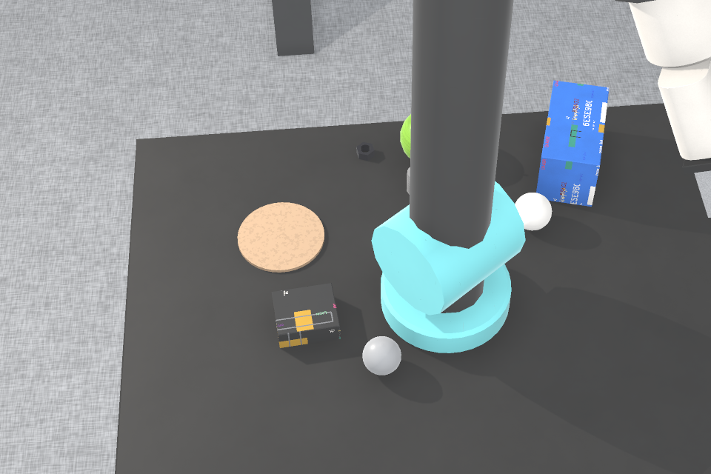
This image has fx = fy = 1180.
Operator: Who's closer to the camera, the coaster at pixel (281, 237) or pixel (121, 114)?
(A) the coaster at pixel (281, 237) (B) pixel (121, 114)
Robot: (A) the coaster at pixel (281, 237)
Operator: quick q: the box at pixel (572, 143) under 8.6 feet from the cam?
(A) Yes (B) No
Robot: (A) Yes
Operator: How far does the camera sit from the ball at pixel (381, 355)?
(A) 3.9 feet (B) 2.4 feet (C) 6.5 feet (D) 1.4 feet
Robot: (A) 3.9 feet
